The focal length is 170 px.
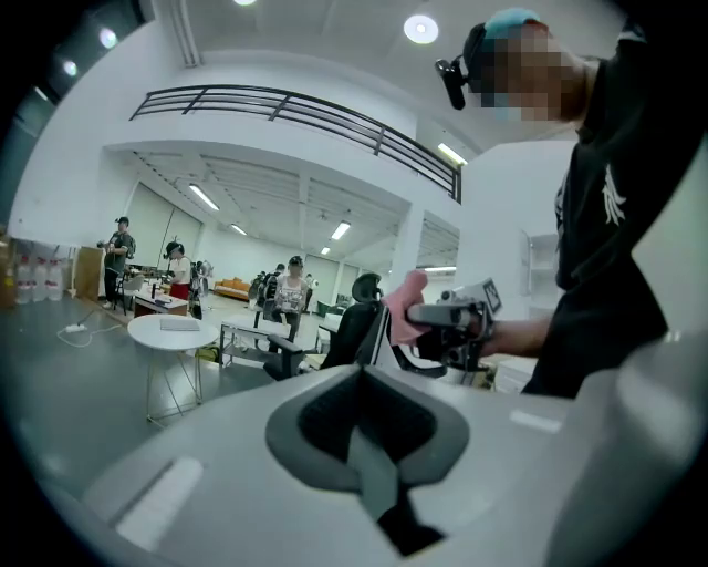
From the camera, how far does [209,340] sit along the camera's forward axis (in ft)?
7.406

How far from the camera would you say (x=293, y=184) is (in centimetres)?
253.5

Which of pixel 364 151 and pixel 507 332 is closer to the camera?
pixel 507 332

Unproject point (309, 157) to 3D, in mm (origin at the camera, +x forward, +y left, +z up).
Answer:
(1619, 574, 1433)

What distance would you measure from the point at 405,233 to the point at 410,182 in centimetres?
76.0

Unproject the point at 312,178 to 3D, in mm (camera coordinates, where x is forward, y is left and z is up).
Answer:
(2317, 727, 1618)

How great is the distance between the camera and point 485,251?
194.3 cm

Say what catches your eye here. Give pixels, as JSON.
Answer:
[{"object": "round white table", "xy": [172, 336]}, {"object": "black office chair", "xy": [360, 321]}, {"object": "black balcony railing", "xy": [299, 109]}]

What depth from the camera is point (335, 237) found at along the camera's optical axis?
4.093 m

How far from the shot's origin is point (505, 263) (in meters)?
1.653

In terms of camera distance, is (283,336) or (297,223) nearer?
(283,336)

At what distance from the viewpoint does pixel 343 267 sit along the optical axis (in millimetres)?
6438

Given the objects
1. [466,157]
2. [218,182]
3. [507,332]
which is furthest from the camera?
[466,157]

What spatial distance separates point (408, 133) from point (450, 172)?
42.74 inches

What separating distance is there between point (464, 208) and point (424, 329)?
3.019 meters

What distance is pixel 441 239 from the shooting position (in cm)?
358.0

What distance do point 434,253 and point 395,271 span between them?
117.68 inches

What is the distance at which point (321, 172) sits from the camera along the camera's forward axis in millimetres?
1792
